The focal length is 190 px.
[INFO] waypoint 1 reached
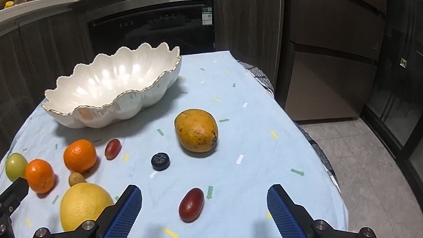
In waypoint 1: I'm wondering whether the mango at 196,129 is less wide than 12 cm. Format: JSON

{"answer": true}

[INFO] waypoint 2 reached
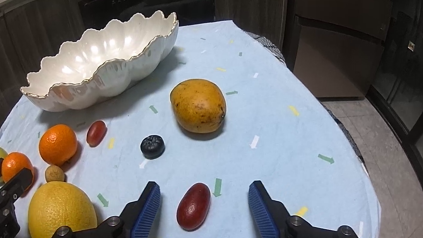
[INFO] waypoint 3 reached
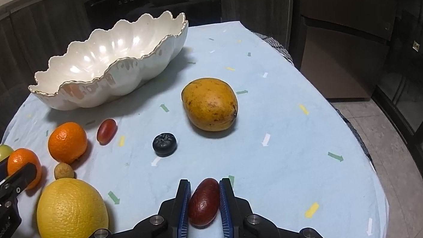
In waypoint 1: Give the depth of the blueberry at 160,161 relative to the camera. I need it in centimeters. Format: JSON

{"answer_cm": 19.9}

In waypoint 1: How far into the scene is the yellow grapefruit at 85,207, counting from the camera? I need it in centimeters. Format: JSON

{"answer_cm": 11.5}

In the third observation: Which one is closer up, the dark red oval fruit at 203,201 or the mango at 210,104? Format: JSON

{"answer": "dark red oval fruit"}

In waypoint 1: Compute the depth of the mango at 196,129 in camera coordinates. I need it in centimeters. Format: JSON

{"answer_cm": 20.0}

